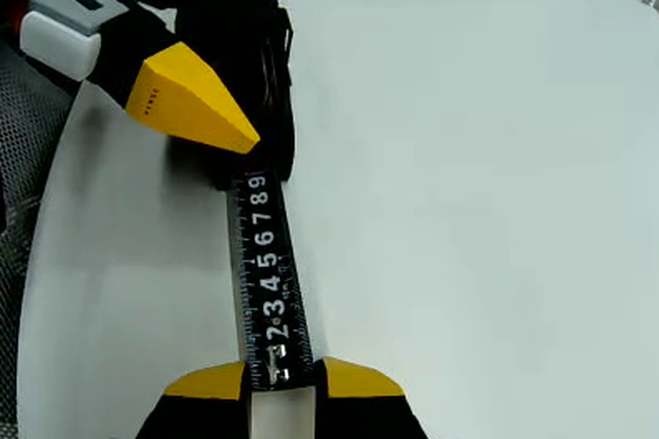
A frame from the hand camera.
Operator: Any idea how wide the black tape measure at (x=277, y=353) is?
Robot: It measures about 2.2 centimeters.
